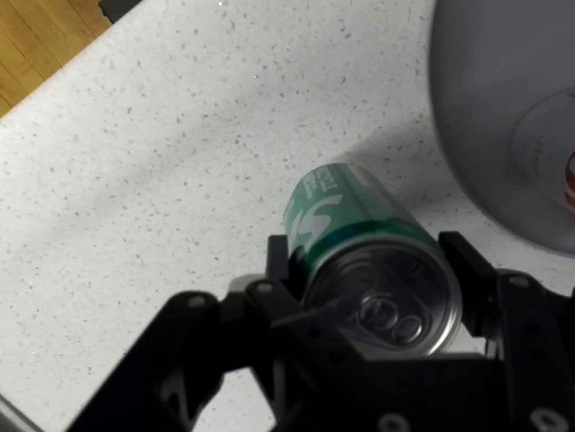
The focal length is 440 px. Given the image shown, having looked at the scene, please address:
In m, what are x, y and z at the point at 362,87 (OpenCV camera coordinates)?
(0.043, -0.073, 0.252)

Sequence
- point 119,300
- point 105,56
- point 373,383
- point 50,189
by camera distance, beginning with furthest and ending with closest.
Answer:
point 119,300 → point 50,189 → point 105,56 → point 373,383

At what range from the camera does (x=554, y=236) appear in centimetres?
28.2

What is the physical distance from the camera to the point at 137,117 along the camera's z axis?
0.845ft

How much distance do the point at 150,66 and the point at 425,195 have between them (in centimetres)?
18.1

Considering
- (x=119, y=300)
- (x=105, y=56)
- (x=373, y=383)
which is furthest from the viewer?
(x=119, y=300)

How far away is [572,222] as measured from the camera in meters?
0.279

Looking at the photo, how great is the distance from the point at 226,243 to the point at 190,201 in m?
0.036

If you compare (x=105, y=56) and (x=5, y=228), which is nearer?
(x=105, y=56)

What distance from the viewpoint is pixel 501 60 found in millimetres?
247

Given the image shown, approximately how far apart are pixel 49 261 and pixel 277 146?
171mm

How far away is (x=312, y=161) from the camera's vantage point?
0.268m

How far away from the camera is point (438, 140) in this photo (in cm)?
25.9

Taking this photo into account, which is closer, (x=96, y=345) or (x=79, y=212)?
(x=79, y=212)

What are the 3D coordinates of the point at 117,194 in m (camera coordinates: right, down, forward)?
(-0.107, -0.014, 0.275)

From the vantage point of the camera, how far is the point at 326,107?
0.256m

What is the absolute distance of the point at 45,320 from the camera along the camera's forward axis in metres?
0.309

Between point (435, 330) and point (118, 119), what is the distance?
0.688ft

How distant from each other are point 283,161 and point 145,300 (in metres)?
0.137

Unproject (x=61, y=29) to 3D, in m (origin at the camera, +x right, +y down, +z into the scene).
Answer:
(-0.532, -0.441, 1.033)

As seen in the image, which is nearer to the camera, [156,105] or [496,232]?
[156,105]

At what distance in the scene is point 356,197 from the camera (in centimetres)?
16.8

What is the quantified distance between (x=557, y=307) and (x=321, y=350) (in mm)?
75
